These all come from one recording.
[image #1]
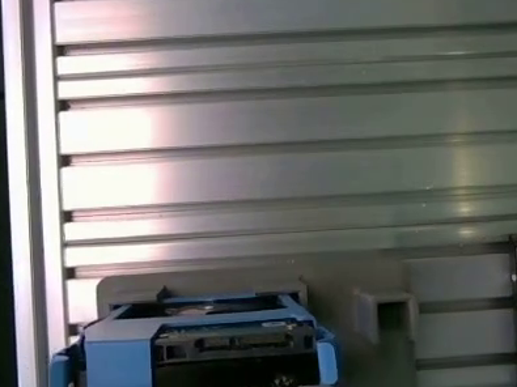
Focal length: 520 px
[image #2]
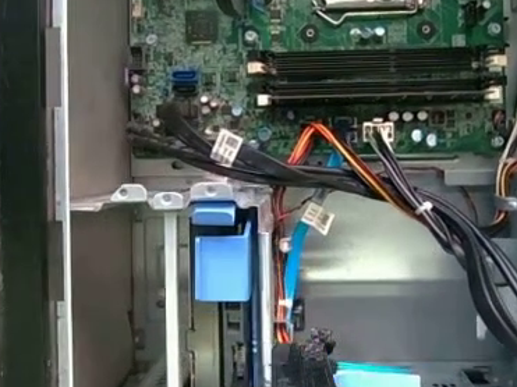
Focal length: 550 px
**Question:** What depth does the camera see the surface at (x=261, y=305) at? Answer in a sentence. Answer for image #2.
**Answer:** The surface at (x=261, y=305) is at a depth of 235 mm.

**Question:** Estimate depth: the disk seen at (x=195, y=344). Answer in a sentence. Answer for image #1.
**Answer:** The disk seen at (x=195, y=344) lies at roughly 207 mm from the camera.

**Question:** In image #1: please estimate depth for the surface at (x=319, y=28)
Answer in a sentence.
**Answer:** The picture puts the surface at (x=319, y=28) at a depth of 374 mm.

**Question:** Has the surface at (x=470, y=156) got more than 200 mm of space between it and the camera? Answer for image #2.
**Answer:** Yes.

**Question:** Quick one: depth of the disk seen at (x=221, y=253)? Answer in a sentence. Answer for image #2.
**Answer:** Seen from the camera, the disk seen at (x=221, y=253) lies at a depth of 224 mm.

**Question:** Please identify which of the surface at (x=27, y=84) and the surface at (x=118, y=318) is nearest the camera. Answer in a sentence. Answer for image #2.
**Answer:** The surface at (x=27, y=84) and the surface at (x=118, y=318) differ in depth, and the closer of them is the surface at (x=27, y=84).

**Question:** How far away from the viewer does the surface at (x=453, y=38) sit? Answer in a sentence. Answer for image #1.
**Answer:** Looking through the camera, the surface at (x=453, y=38) is about 381 mm away.

